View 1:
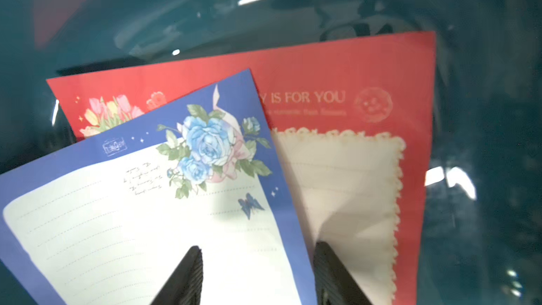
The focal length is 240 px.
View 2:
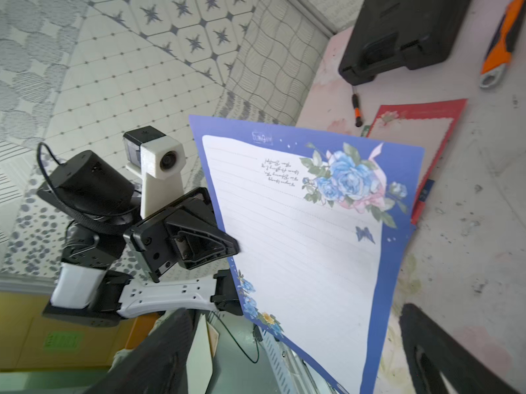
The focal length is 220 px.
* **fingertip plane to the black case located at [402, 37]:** 15 in.
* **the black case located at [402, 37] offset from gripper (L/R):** Right by 7 in.
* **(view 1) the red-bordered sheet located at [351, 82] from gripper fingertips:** 3 in.
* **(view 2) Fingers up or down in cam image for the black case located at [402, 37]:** Up.
